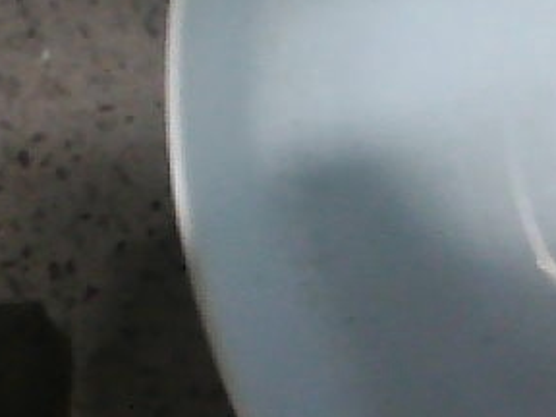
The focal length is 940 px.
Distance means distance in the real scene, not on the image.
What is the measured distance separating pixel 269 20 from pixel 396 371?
0.049 m

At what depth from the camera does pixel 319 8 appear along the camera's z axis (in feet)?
0.392

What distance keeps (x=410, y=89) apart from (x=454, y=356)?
0.036 m

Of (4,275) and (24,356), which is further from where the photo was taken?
(4,275)

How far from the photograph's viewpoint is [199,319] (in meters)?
0.131

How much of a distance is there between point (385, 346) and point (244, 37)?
0.145 ft

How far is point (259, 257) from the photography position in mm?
118

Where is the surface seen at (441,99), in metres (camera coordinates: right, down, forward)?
(0.022, -0.014, 0.124)

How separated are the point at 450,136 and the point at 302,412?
0.132 ft

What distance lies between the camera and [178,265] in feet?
0.429

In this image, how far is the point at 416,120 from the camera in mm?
124

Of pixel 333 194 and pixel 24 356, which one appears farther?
pixel 333 194

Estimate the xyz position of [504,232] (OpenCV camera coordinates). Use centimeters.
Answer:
(3.0, 0.3, 12.5)

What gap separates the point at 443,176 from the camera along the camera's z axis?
0.125 metres

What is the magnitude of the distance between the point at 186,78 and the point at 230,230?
0.019m

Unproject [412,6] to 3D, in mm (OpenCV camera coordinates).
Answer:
(18, -26, 122)

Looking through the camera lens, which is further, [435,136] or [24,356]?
[435,136]

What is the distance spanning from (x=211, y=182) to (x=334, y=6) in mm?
28

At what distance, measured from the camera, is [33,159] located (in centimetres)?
13.2

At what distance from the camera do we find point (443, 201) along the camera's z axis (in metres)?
0.125

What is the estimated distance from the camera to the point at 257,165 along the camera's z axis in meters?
0.117
